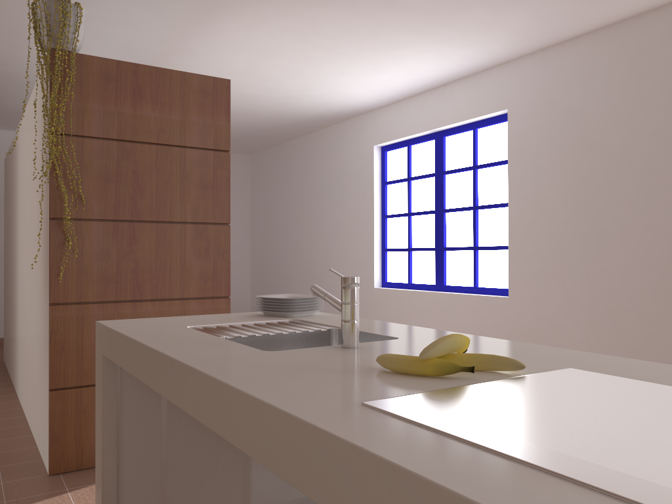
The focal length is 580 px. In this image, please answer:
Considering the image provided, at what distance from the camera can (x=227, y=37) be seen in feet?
12.8

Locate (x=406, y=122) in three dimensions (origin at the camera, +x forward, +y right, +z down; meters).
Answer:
(5.44, 0.66, -1.21)

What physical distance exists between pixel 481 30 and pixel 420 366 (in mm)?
3308

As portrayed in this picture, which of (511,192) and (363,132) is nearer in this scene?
(511,192)

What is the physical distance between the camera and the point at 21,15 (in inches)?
140

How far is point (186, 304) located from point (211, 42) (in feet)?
6.42

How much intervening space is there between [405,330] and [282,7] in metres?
2.46

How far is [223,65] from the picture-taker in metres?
4.50

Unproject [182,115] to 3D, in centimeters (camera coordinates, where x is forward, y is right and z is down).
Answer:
(306, -81, -72)

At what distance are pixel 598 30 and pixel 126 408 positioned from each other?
3637 millimetres

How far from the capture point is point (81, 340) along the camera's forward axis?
9.15 feet

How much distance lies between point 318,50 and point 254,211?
14.2ft

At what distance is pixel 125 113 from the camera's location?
291 cm

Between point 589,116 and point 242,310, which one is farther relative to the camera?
point 242,310

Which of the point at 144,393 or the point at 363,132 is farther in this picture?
the point at 363,132

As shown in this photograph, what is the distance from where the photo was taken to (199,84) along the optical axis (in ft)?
10.2

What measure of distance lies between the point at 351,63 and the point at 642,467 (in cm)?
420

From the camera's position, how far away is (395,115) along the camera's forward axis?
220 inches

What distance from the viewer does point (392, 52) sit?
4.21m

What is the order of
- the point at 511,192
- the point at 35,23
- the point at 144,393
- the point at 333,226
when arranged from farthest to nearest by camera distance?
the point at 333,226
the point at 511,192
the point at 35,23
the point at 144,393

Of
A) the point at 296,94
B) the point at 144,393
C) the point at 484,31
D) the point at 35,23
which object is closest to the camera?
the point at 144,393

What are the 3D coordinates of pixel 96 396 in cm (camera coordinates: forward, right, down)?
(199, -82, 49)

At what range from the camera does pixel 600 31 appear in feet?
12.4
